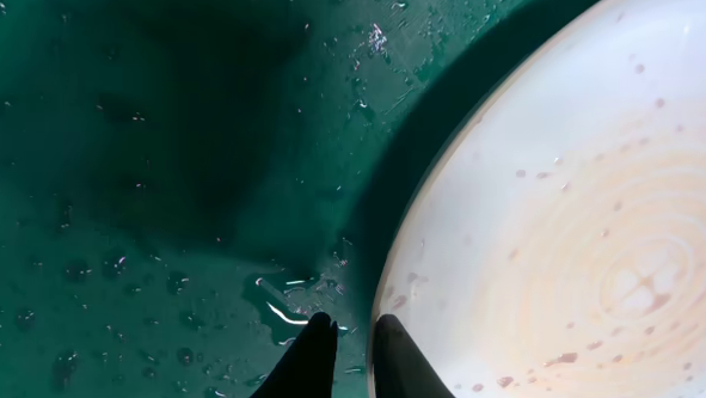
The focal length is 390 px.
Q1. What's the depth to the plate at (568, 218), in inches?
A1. 4.4 in

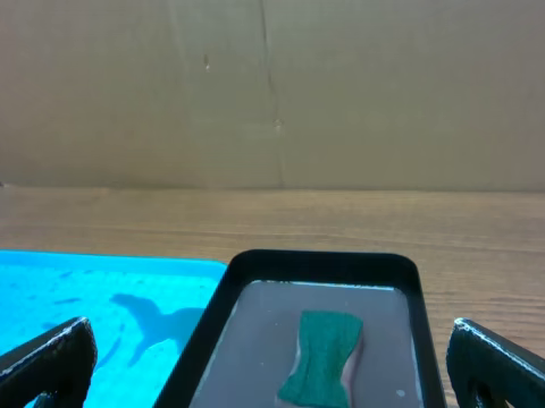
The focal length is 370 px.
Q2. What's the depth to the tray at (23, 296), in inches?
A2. 17.2 in

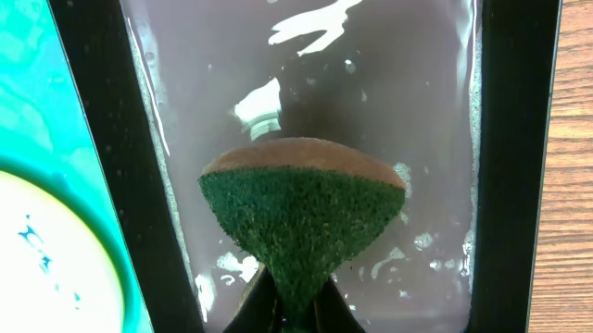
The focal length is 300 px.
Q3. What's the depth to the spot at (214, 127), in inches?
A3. 6.4 in

